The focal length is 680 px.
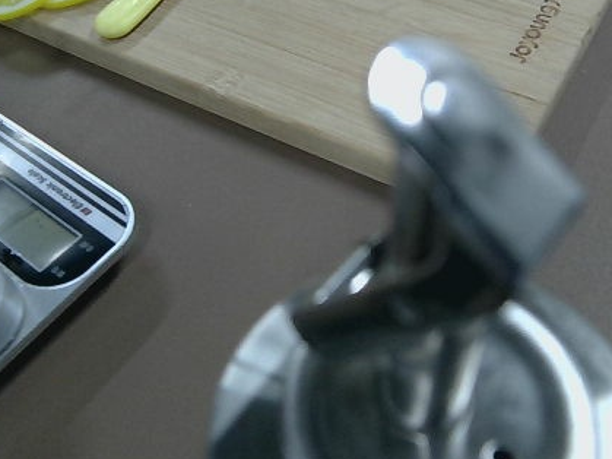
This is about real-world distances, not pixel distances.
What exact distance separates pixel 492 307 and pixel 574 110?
20.8 centimetres

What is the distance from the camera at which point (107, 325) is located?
10.89 inches

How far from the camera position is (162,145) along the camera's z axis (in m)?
0.33

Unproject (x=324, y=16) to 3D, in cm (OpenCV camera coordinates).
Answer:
(1.0, -11.2, 34.9)

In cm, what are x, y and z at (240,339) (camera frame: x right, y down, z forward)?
(-2.5, 4.3, 26.7)

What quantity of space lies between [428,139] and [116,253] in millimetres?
173

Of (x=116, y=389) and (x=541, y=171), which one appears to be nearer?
(x=541, y=171)

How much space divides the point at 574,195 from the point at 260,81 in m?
0.21

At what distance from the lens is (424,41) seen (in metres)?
0.32

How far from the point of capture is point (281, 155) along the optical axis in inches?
12.57

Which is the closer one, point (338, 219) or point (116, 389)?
point (116, 389)

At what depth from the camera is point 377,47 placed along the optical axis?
1.087ft

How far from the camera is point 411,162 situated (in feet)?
0.44

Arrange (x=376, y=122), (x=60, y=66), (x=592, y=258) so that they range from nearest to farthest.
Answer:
(x=592, y=258) → (x=376, y=122) → (x=60, y=66)

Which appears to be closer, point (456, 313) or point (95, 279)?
point (456, 313)

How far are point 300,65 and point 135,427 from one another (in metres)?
0.18

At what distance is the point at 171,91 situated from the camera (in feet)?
1.13

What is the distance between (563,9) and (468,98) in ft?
0.78

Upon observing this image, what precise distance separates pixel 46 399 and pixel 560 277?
20.4 cm

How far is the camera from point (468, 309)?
147mm

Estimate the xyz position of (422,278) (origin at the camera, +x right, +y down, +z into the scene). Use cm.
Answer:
(2.6, 1.1, 14.9)

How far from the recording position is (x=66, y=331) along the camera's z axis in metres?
0.28

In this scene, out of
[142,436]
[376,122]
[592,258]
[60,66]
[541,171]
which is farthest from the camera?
[60,66]
